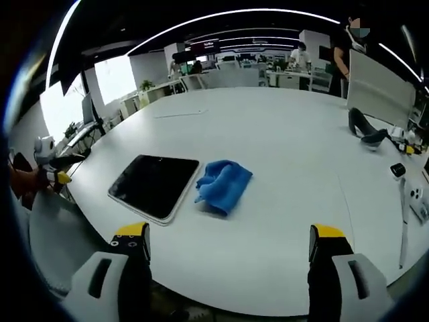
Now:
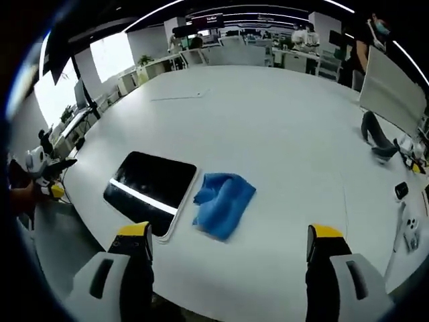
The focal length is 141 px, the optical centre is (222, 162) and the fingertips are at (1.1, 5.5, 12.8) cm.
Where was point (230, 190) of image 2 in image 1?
[229, 172]
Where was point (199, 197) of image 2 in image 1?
[201, 182]
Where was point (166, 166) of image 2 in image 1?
[170, 163]
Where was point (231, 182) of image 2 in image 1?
[230, 167]
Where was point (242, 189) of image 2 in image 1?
[240, 174]
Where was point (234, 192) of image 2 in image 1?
[232, 175]
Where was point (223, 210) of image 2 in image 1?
[223, 188]
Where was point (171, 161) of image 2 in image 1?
[175, 159]
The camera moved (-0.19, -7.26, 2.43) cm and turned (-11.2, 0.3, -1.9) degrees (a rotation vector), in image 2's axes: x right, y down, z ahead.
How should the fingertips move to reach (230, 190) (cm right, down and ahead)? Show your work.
Match in image 1: (229, 172)
Lens distortion: small
With the camera's turn undone = (229, 172) rotated by (11.2, -0.3, 1.9) degrees = (228, 145)
Shift in y = 145 − 190 = -45 px
Pixels from centre = 145 − 162 = -17 px
Depth = (focal length × move down − pixels from centre × move ahead) / shift = (141 × (-7.26) − (-17) × 2.43) / (-45) = (-1023.66 − (-41.31)) / (-45) = -982.35 / (-45) = 21.8 cm
Right of the camera = (x − centre x) × depth / focal length = (230 − 222) × 21.8 / 141 = 1.2 cm
Down from the camera = (y − centre y) × depth / focal length = (190 − 162) × 21.8 / 141 = 4.3 cm
From the fingertips = (right, down, depth) − fingertips = (1.2, 4.3, 21.8) − (1.1, 5.5, 12.8) = (0.1, -1.2, 9.0) cm
Between the fingers? no
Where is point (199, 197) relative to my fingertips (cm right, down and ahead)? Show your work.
Match in image 1: (201, 182)
Lens distortion: small
With the camera's turn undone = (201, 182) rotated by (11.2, -0.3, 1.9) degrees = (200, 154)
Shift in y = 154 − 197 = -43 px
Pixels from centre = 154 − 162 = -8 px
Depth = (focal length × move down − pixels from centre × move ahead) / shift = (141 × (-7.26) − (-8) × 2.43) / (-43) = (-1023.66 − (-19.44)) / (-43) = -1004.22 / (-43) = 23.4 cm
Right of the camera ≈ -3.9 cm
Down from the camera ≈ 6.0 cm
From the fingertips = (right, down, depth) − fingertips = (-3.9, 6.0, 23.4) − (1.1, 5.5, 12.8) = (-5.0, 0.5, 10.6) cm
Between the fingers? no
